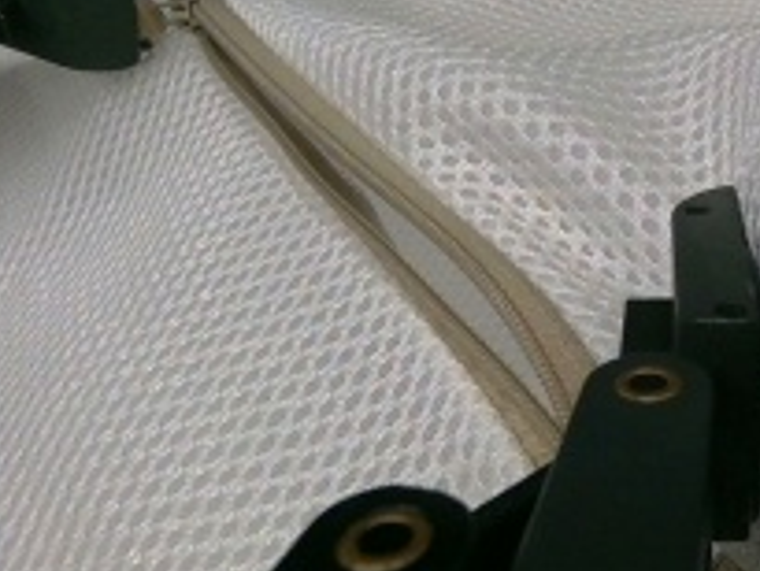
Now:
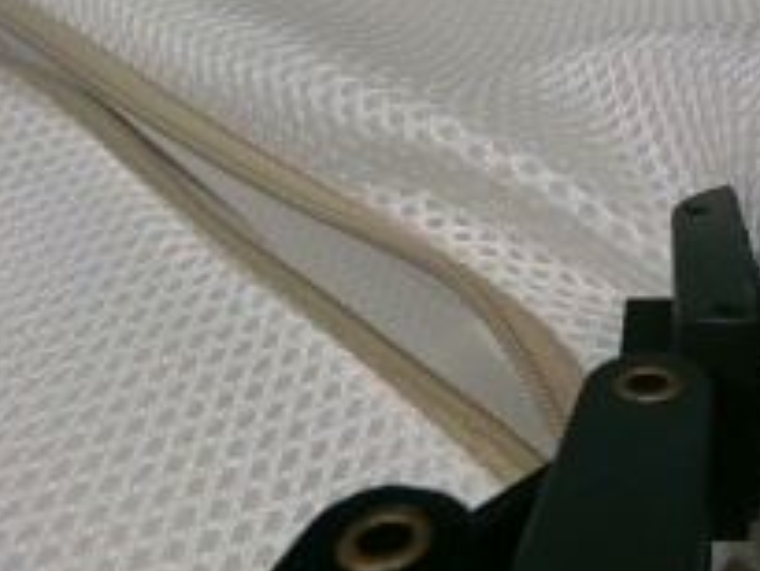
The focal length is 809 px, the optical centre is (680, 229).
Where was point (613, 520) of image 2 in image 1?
on the gripper
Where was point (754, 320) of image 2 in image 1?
on the gripper
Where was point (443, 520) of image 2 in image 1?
on the gripper
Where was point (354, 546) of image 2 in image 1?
on the gripper
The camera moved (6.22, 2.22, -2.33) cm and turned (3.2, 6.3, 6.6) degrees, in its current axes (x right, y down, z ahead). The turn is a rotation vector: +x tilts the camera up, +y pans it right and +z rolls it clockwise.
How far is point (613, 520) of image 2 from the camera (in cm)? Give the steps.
In image 1: it moves with the camera, so can't triangulate
Estimated depth ≈ 5.5 cm
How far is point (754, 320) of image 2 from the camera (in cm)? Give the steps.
In image 1: it moves with the camera, so can't triangulate
Estimated depth ≈ 7.7 cm
